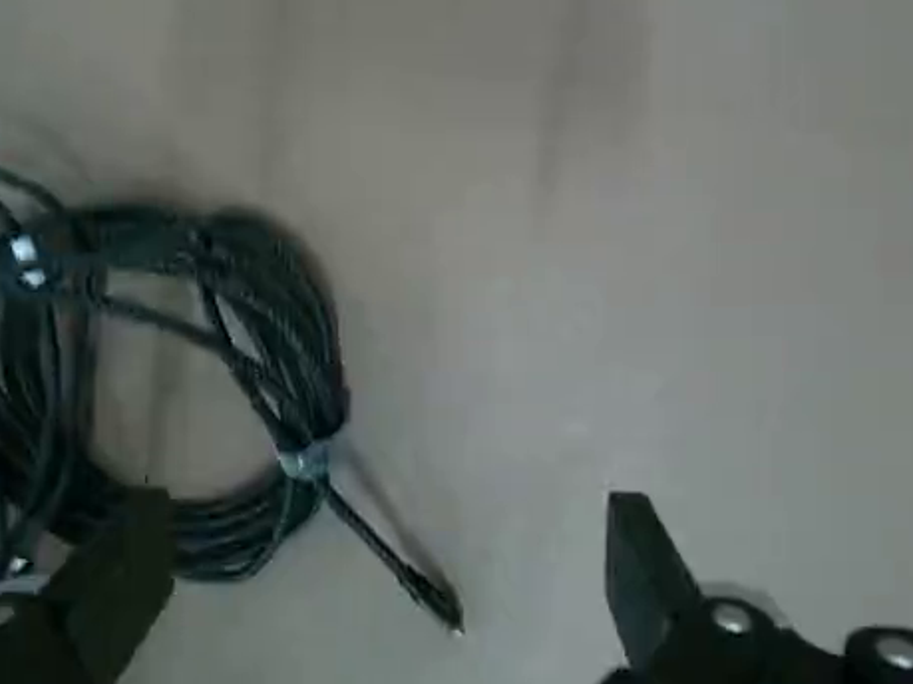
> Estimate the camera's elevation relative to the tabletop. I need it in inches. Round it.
10
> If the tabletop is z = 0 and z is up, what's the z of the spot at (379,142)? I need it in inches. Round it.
0
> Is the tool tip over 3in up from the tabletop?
Yes
